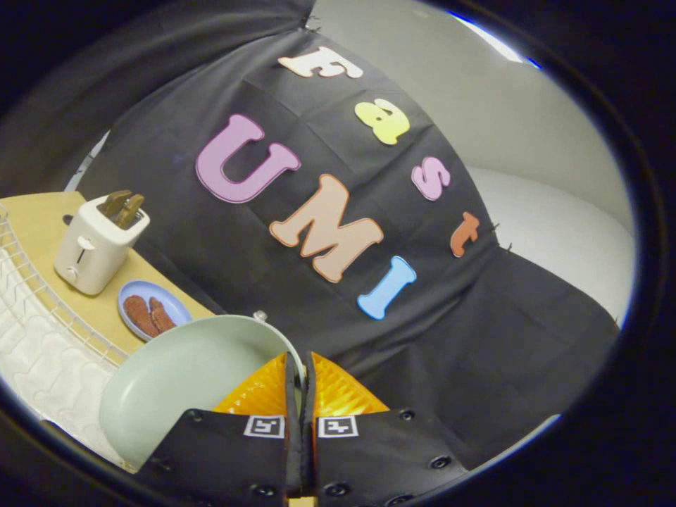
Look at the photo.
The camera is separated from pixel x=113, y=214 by 11.0 inches.
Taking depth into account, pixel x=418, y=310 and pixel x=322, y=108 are 41.7 inches apart.
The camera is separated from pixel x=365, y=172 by 31.8 inches.
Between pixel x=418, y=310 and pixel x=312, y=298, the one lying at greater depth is pixel x=418, y=310.
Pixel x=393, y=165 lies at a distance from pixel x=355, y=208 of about 10.8 inches.
